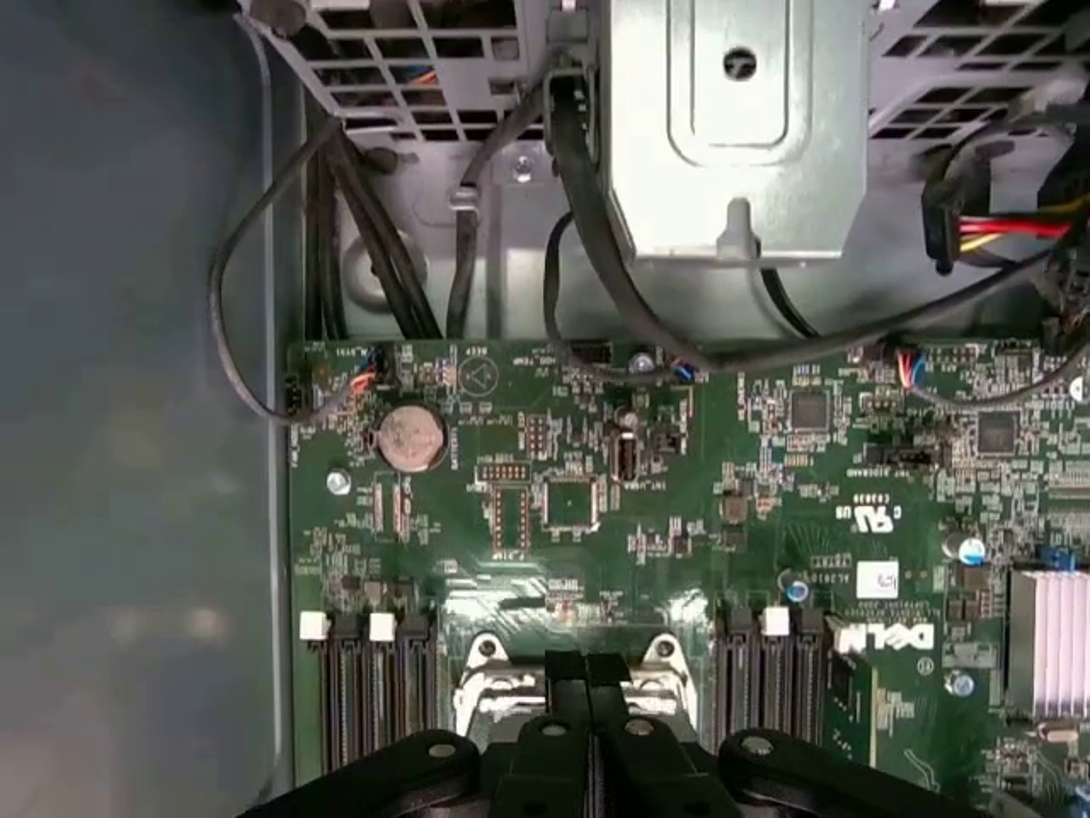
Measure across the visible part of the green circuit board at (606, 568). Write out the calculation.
Actual span ≈ 22.5 cm
Edges: (292, 562), (1007, 577)
Apparent span = √((1007 - 292)² + (577 - 562)²) = 715 px
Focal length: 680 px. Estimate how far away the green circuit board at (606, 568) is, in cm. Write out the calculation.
Depth = focal length × actual span / apparent span = 680 × 22.5 / 715 = 21.4 cm
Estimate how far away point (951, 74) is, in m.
0.165
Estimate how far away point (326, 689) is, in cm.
21.1
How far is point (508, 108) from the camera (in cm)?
18.6
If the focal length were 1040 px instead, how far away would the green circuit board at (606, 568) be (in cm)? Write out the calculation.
Depth = focal length × actual span / apparent span = 1040 × 22.5 / 715 = 32.7 cm
